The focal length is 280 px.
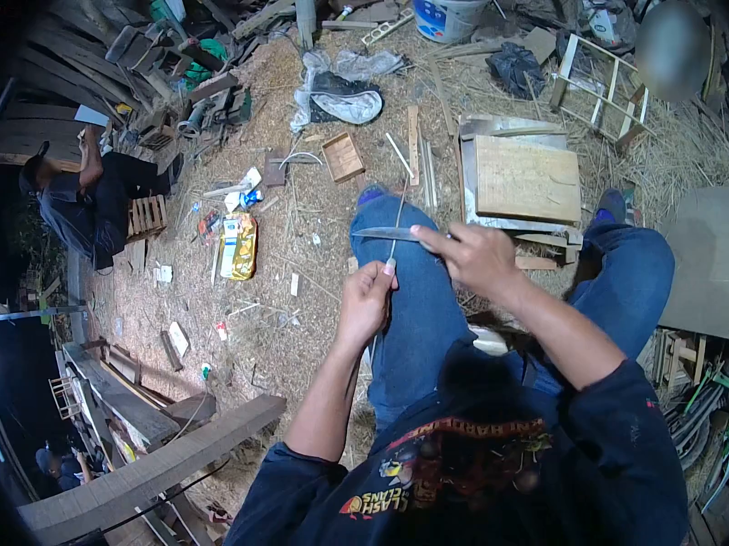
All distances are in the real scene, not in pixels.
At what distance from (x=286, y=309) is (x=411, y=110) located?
0.865 m

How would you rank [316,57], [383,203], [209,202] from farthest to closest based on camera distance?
[209,202]
[316,57]
[383,203]

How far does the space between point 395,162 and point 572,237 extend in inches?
24.25

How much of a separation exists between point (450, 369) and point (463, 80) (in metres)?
0.971

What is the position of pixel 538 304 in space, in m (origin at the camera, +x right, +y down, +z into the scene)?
(0.230, 0.041, 0.318)

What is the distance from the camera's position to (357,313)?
356 mm

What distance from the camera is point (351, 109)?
89.7 cm

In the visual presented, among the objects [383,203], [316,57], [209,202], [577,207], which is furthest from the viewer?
[209,202]

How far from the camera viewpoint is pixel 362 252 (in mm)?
442

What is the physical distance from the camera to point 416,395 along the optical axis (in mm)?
429

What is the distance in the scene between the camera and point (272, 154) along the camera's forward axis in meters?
1.036

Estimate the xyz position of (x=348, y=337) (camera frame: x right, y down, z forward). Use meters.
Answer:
(-0.022, 0.083, 0.358)

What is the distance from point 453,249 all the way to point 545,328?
16.5 centimetres

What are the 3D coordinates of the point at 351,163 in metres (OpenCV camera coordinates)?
(-0.048, -0.385, 0.935)

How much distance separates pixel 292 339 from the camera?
1021 mm

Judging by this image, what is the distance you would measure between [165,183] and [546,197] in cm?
179.8

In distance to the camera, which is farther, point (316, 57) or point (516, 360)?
point (316, 57)

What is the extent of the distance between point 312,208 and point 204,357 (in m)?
0.927

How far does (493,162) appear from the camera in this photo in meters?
0.579

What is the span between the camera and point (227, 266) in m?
1.122

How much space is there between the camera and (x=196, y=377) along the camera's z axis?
1.219m

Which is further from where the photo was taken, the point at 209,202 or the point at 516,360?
the point at 209,202
